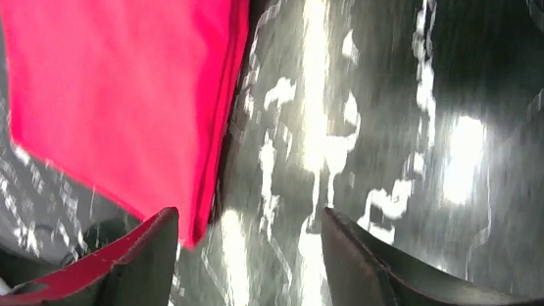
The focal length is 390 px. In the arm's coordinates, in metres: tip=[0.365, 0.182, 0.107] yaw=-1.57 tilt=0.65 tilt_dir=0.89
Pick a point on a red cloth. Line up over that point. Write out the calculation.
Red cloth: pixel (125, 18)
Spot straight below the gripper: (333, 133)
Gap right in the picture ≈ -0.119 m
Gap up in the picture ≈ 0.060 m
Picture right, in the arm's axes = (cos(yaw), sin(yaw)) = (cos(-1.57), sin(-1.57)) = (0.001, -1.000)
Picture up, in the arm's axes = (-sin(yaw), cos(yaw)) = (1.000, 0.001)
Move = gap right × picture right + gap up × picture up = -0.119 × (0.001, -1.000) + 0.060 × (1.000, 0.001) = (0.060, 0.119) m
Target = tip + move = (0.365, 0.182) + (0.060, 0.119) = (0.425, 0.301) m
Distance to move = √(0.060² + 0.119²) = 0.133 m
Already lined up (within 0.02 m)? 0.133 ≥ 0.02, so no
